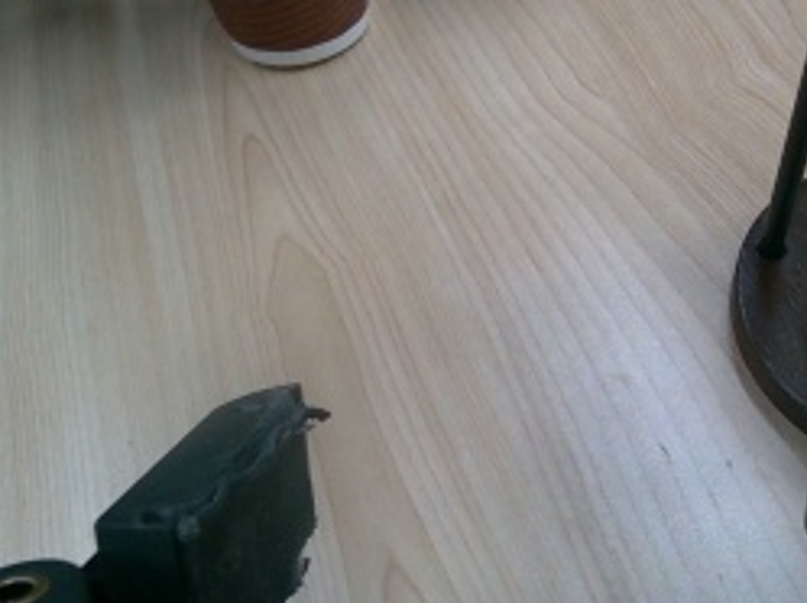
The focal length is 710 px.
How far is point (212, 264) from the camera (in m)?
0.246
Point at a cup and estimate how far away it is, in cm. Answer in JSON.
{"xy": [290, 34], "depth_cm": 28.4}
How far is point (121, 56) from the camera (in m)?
0.313
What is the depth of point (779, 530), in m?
0.180
